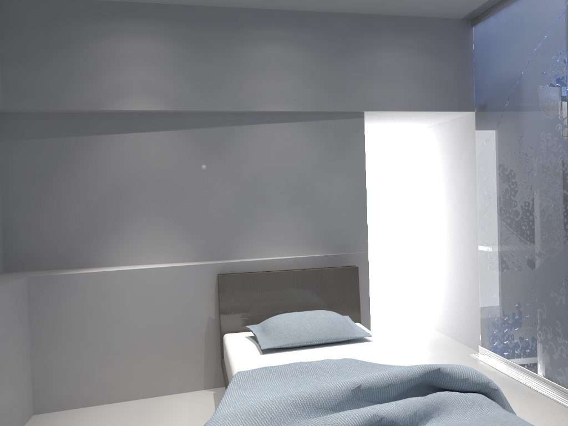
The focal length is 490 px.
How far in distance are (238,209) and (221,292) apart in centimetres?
63

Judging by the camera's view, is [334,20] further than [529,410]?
Yes

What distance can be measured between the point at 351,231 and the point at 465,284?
123 centimetres

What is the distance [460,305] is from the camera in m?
4.38

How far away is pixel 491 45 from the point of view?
148 inches

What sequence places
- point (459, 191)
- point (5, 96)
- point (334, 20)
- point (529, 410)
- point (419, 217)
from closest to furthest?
point (529, 410) < point (5, 96) < point (334, 20) < point (459, 191) < point (419, 217)

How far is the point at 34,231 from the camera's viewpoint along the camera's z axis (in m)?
3.42

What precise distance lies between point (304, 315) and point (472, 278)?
1762 millimetres

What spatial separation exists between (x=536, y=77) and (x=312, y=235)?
1.89 meters

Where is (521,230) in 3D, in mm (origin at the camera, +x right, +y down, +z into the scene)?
(1687, 124, 3491)

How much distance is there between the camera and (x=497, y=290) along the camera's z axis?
3799 mm

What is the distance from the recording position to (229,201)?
367 centimetres

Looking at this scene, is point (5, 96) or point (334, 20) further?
point (334, 20)

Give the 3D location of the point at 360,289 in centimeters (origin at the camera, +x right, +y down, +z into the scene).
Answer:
(60, 60, 386)

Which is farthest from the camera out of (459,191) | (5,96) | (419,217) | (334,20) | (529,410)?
(419,217)

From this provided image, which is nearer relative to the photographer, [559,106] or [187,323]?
[559,106]

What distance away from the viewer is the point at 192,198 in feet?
11.9

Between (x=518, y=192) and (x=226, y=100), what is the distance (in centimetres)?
220

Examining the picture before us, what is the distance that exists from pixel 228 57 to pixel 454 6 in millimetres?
1752

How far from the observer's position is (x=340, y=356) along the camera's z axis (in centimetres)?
283

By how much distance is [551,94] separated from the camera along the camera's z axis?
315cm

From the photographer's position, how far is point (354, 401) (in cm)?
200

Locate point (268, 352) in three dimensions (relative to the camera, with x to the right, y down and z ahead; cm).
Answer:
(-9, 84, 295)
